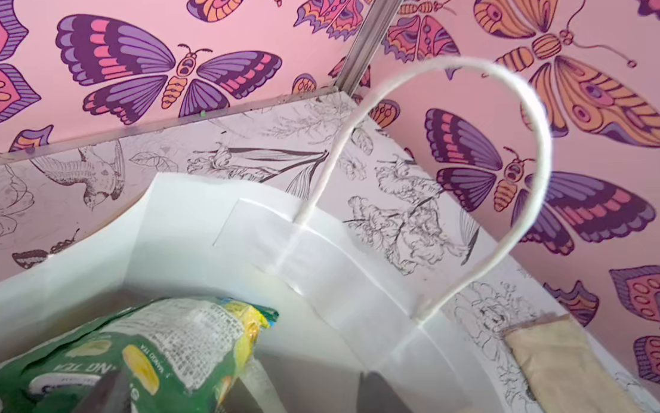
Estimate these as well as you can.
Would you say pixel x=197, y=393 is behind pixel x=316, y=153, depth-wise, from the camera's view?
no
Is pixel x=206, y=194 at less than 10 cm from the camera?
no
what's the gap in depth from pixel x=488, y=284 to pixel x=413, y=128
About 16.8 cm further away.
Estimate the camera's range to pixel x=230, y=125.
Maybe 62.0 cm.
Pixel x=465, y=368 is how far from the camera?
It's 18.8 cm away.
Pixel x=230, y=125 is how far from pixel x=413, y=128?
Looks like 36.9 cm.
